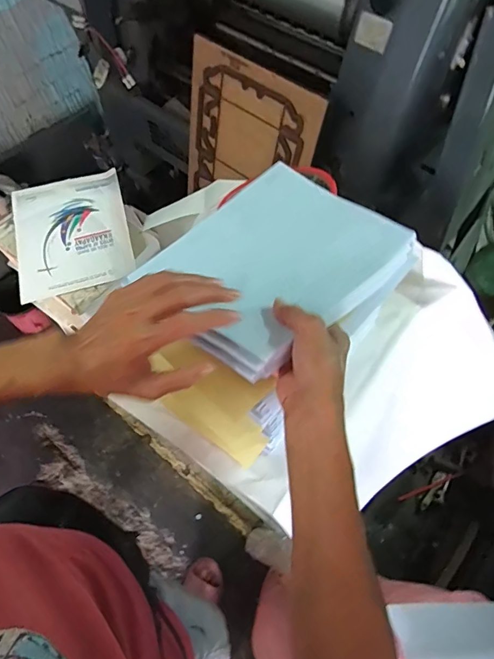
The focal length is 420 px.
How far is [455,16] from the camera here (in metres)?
0.95

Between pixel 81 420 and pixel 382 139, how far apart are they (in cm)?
137.5

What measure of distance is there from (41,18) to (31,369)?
2055 mm

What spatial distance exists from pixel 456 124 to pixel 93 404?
1461mm

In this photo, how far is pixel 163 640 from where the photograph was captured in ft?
1.41

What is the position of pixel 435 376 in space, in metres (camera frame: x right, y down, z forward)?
(0.325, 0.083, 0.735)

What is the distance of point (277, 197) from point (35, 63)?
1.79 meters

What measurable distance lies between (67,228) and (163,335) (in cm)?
67.4

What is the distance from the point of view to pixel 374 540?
1.27 meters

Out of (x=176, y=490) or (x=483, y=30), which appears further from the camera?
(x=176, y=490)

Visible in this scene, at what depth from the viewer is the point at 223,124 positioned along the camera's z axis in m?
1.20

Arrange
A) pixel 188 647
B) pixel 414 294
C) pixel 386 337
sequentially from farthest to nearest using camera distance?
pixel 414 294 > pixel 386 337 > pixel 188 647

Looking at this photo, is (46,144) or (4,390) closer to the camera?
(4,390)

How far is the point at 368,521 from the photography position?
1.30 m

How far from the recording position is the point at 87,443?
1.56 meters

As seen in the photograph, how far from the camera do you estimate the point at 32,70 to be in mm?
1810

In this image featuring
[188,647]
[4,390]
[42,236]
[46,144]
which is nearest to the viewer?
[4,390]

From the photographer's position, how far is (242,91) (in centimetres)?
110.8

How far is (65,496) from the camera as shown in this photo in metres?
0.51

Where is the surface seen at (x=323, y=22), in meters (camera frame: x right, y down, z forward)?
(0.200, -0.797, 1.189)

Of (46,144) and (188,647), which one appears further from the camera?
(46,144)

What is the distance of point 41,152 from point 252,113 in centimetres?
121.1

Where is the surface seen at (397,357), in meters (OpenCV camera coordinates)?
(0.260, 0.051, 0.740)
